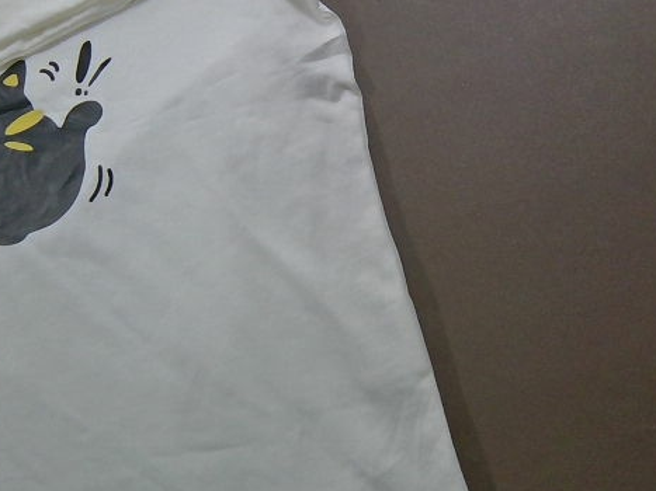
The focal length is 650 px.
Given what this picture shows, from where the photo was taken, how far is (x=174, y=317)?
0.345m

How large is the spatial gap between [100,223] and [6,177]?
7.8 cm

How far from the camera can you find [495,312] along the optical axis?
0.969 ft

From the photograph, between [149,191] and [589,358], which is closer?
[589,358]

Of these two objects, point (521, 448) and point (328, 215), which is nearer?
point (521, 448)

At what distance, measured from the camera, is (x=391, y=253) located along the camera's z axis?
31.1 centimetres

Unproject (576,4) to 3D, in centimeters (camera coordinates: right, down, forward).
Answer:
(12.1, -11.7, 30.7)

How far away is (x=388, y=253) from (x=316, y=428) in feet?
0.293

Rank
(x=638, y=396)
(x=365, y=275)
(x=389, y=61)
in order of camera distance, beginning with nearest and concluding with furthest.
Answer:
1. (x=638, y=396)
2. (x=365, y=275)
3. (x=389, y=61)

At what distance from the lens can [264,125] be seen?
348 mm

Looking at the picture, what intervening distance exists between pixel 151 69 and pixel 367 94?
5.28 inches

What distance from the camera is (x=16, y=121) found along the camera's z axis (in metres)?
0.404

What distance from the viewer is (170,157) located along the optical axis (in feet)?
1.190

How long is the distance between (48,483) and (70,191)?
0.522 ft

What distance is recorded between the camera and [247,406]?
1.063 ft

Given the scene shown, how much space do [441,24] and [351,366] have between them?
0.178m

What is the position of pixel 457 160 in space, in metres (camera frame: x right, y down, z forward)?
(0.063, -0.041, 0.313)

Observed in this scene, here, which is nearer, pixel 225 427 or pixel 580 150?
pixel 580 150

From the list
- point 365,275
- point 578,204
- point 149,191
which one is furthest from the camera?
point 149,191

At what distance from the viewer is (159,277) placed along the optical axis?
0.352 meters

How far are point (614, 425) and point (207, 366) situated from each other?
191 mm

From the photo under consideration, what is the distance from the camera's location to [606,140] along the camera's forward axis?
0.959ft

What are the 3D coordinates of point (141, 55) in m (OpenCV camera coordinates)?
(-0.111, -0.113, 0.383)
